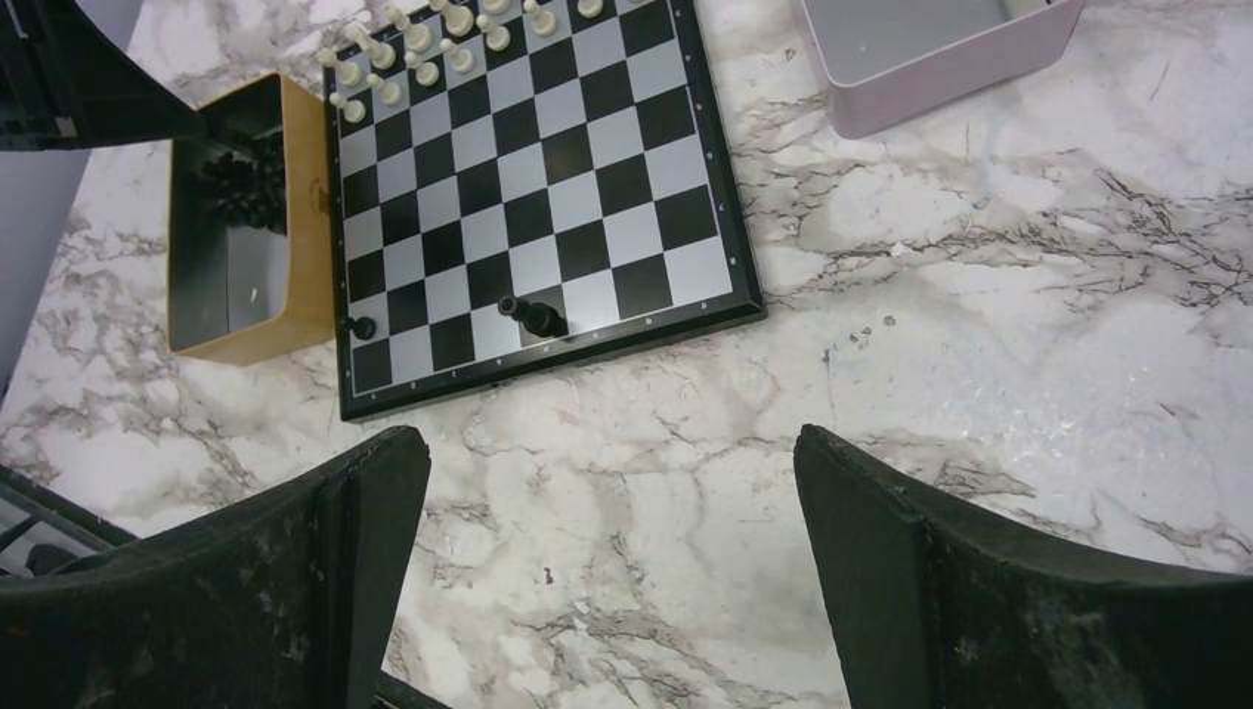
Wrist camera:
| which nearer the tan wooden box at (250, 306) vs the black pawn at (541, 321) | the black pawn |
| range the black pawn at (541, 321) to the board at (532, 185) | 89mm |
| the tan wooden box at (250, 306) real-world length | 205mm |
